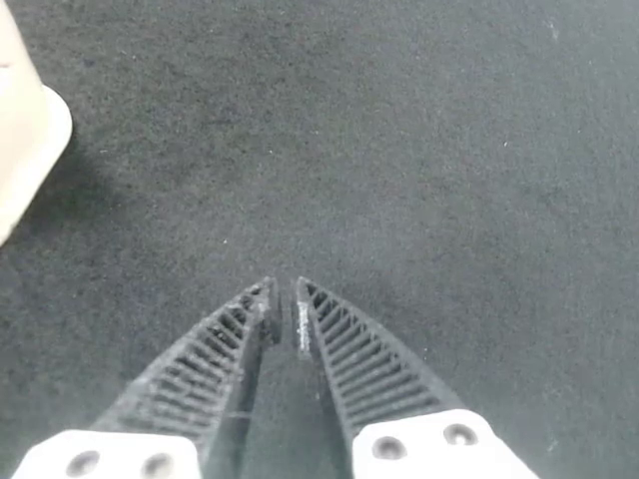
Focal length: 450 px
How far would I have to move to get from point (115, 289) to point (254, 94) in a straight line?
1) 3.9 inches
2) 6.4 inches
1
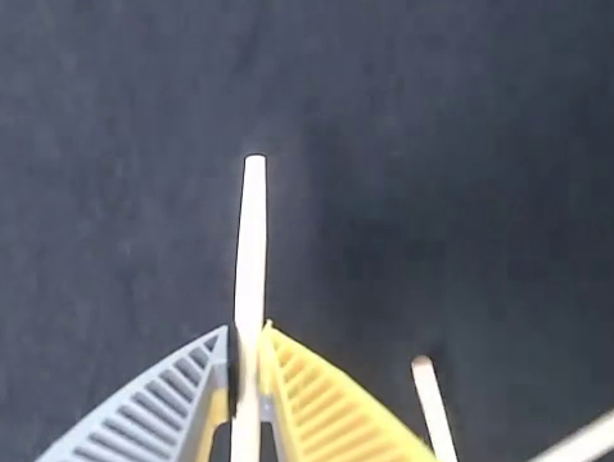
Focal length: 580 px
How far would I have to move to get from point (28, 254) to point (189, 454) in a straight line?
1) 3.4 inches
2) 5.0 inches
1
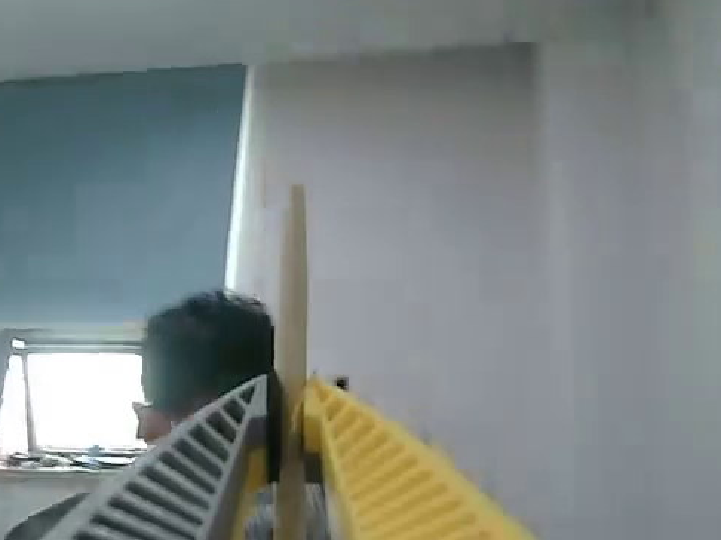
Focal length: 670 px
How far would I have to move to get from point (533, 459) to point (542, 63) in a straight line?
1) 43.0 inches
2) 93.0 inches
1
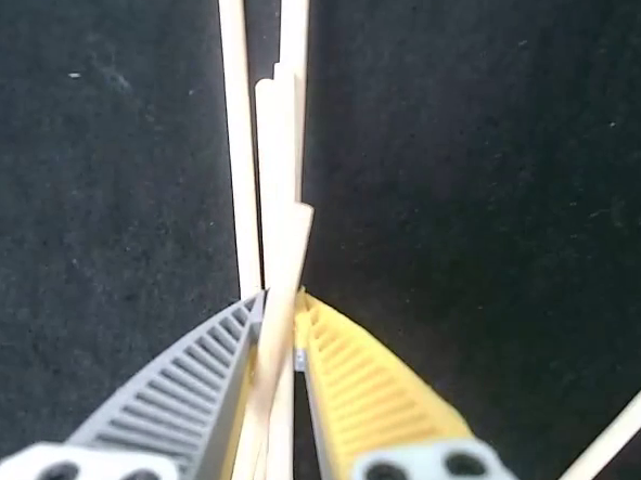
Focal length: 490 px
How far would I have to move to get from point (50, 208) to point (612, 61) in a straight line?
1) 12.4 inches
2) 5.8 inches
2
